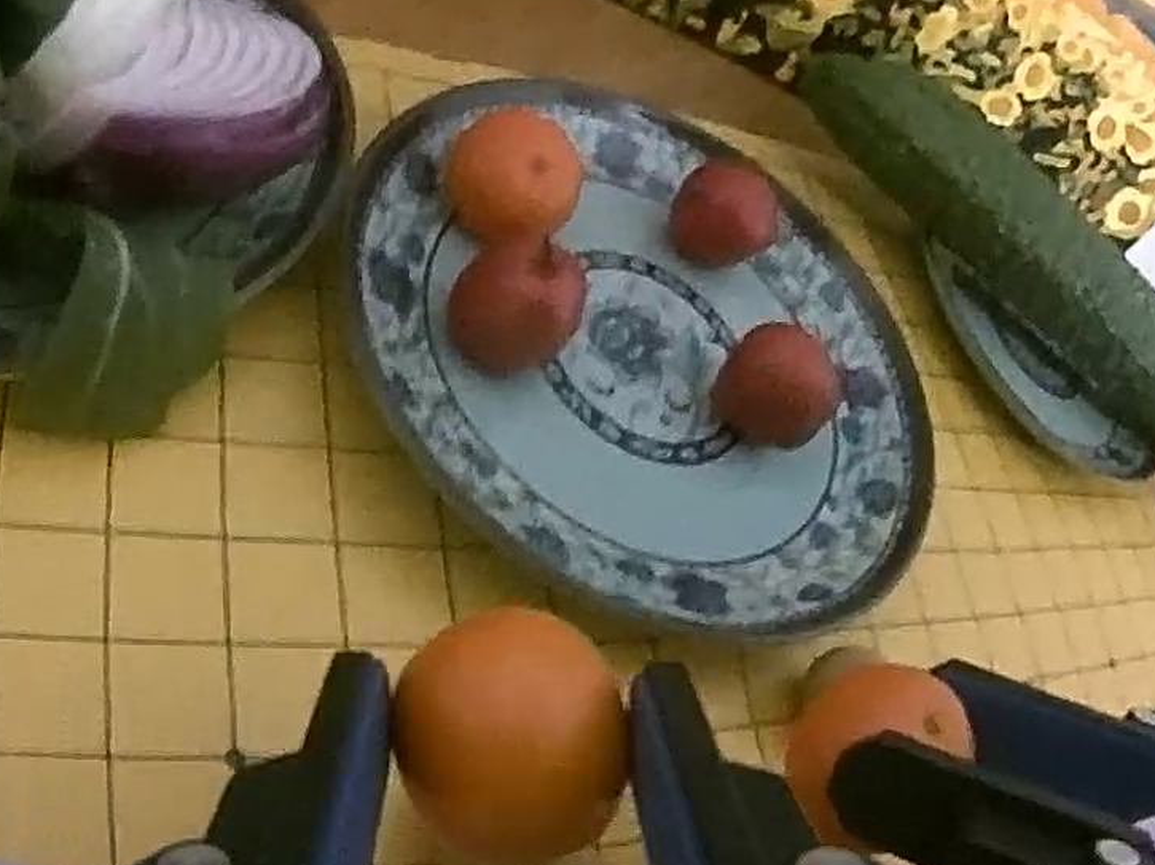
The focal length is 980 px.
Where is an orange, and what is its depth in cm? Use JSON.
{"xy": [508, 724], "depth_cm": 11.2}
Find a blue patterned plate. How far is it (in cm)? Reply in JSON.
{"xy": [598, 464], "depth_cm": 23.0}
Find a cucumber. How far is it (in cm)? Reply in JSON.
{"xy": [959, 177], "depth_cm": 30.6}
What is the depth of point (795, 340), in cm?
23.8
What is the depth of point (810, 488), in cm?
25.3
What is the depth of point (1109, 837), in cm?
11.2
